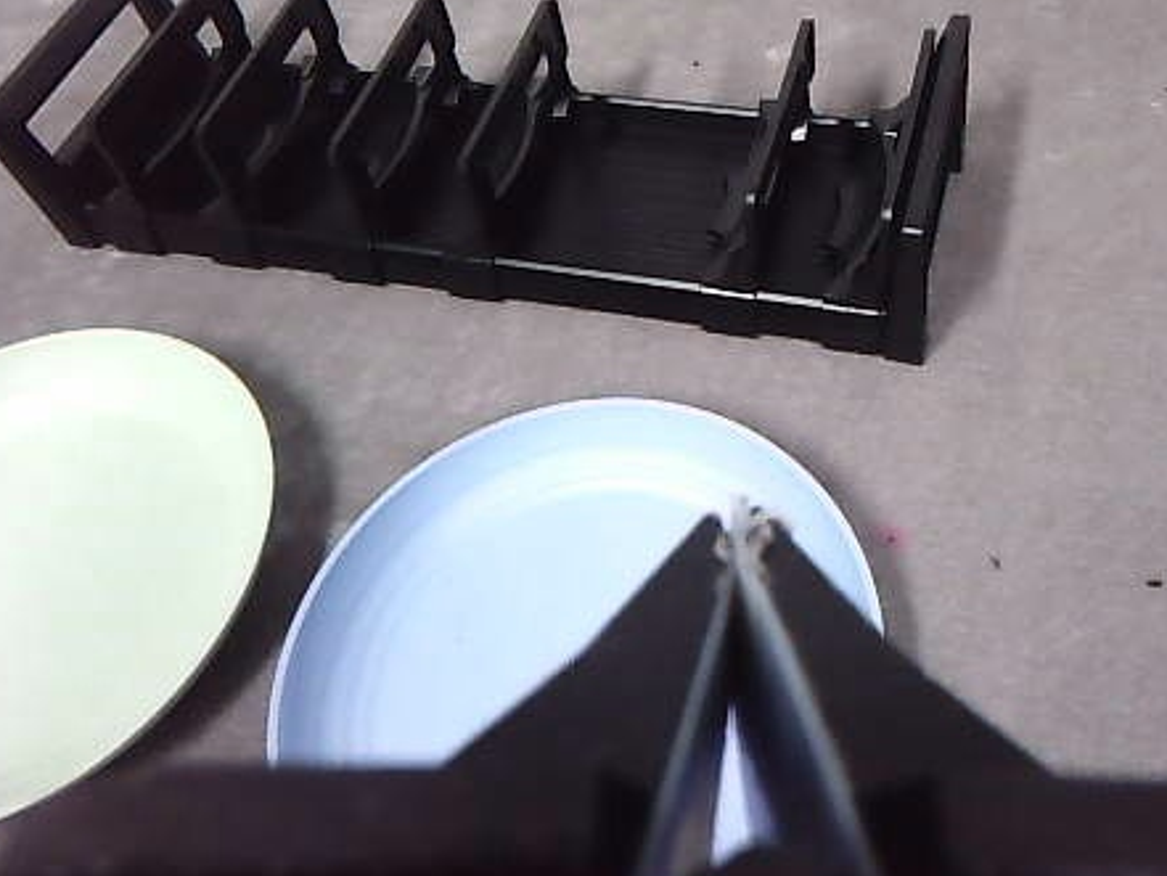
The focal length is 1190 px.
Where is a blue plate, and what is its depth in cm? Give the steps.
Position in the image: (519, 578)
Edge pixels: (281, 649), (817, 485)
Size in pixels = √((817 − 281)² + (649 − 485)²) = 561 px
Actual size ≈ 18.7 cm
Distance from the camera = focal length × actual size ÷ size in pixels = 1190 × 18.7 ÷ 561 = 39.7 cm
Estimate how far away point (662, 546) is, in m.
0.434
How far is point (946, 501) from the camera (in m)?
0.432
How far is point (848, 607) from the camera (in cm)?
10.6
